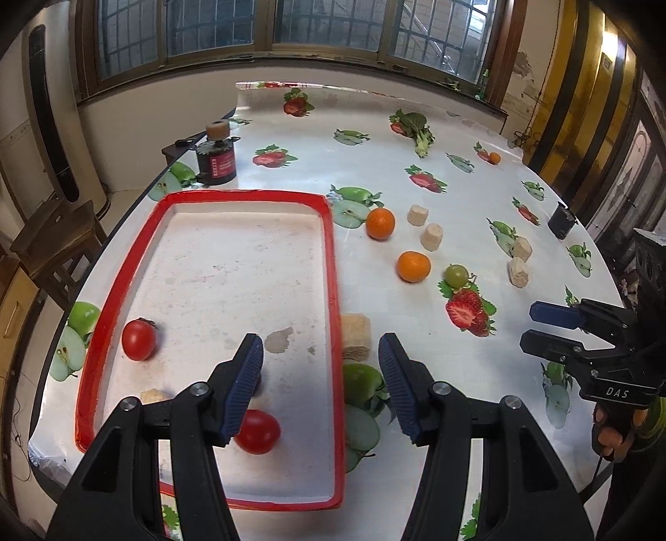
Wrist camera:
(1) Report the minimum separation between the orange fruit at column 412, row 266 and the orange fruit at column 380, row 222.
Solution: approx. 0.04 metres
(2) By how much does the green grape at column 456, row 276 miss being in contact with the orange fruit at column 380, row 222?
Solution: approx. 0.07 metres
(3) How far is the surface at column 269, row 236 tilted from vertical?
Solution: approx. 88 deg
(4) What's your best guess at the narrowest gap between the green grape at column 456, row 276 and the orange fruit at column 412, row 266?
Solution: approx. 0.03 metres
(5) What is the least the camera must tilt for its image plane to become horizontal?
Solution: approx. 39 deg
